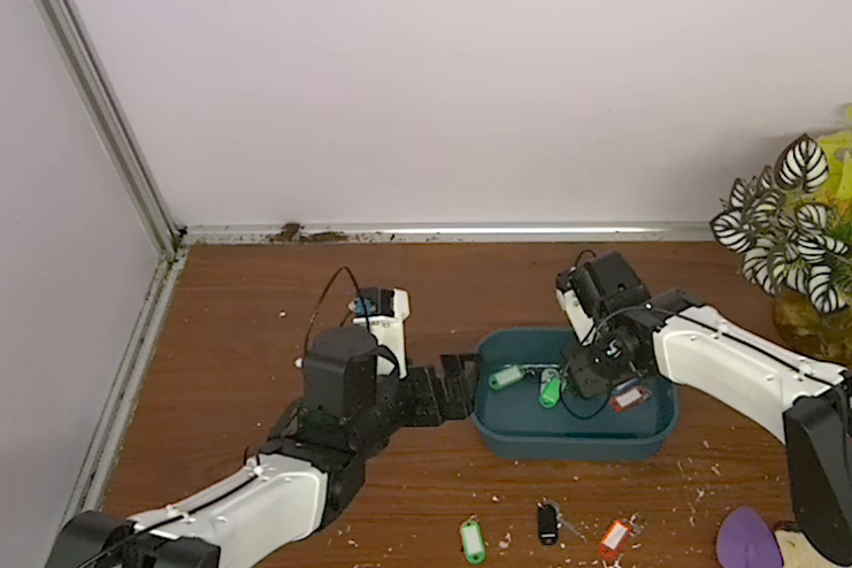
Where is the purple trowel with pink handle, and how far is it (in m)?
(751, 546), 0.906 m
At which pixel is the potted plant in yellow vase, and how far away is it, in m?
(833, 230), 0.905 m
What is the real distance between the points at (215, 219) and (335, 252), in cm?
20.5
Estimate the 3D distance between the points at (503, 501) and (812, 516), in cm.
42.6
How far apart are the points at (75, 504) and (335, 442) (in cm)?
50.2
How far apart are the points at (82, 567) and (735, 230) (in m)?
0.728
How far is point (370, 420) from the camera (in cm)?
77.6
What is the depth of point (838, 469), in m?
0.588
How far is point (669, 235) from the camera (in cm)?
128.7
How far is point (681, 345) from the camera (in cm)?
73.6
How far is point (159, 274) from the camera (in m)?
1.273
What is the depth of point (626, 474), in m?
0.990
